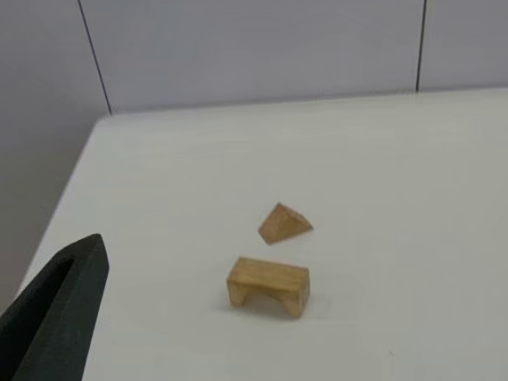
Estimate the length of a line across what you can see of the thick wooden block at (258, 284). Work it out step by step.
Real span ≈ 6.5 cm
Opposite edges: (227, 280), (309, 293)
Span in pixels = √((309 - 227)² + (293 - 280)²) = 83 px
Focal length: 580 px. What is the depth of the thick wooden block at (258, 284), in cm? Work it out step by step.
Depth = focal length × real span / span in pixels = 580 × 6.5 / 83 = 45.4 cm
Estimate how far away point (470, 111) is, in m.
0.69
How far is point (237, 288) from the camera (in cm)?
45.8
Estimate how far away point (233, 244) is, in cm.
53.0
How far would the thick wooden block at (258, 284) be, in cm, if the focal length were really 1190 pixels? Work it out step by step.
Depth = focal length × real span / span in pixels = 1190 × 6.5 / 83 = 93.2 cm
